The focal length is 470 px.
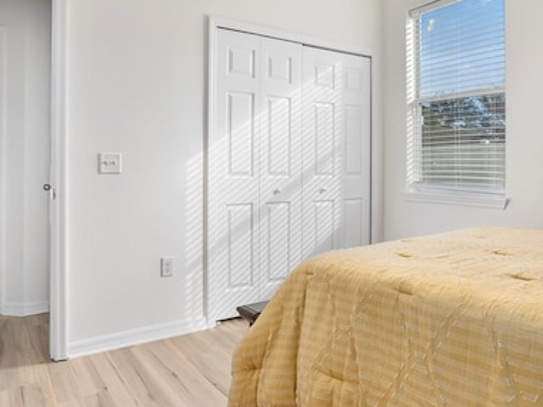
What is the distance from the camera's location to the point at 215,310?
3107 millimetres

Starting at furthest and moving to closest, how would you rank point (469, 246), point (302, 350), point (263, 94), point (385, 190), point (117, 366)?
point (385, 190) → point (263, 94) → point (117, 366) → point (469, 246) → point (302, 350)

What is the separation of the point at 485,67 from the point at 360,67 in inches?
38.9

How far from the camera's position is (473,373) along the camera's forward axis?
1175 millimetres

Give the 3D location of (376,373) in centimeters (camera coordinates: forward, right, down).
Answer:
(143, 32, 51)

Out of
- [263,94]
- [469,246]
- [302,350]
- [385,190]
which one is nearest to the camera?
[302,350]

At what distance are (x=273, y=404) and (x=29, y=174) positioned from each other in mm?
2644

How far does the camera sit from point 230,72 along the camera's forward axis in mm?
3069

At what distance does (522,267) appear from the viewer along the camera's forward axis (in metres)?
1.54

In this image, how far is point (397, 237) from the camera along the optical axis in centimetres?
378

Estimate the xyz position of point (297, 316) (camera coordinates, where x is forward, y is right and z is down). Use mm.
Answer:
(1721, 99, 405)

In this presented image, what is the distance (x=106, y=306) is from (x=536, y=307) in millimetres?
2287

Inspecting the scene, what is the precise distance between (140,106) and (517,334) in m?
2.32

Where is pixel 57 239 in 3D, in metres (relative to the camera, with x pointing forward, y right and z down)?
(2.60, -1.12, 0.18)

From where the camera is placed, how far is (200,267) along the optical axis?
120 inches

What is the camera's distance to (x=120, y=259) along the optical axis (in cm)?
278

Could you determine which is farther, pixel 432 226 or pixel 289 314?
pixel 432 226

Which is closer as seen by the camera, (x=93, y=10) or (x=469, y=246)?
(x=469, y=246)

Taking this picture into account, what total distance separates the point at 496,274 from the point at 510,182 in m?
1.77

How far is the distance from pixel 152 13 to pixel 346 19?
156cm

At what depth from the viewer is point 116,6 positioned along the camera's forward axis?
2.67m

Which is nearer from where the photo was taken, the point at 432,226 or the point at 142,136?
the point at 142,136

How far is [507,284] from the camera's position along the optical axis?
131cm
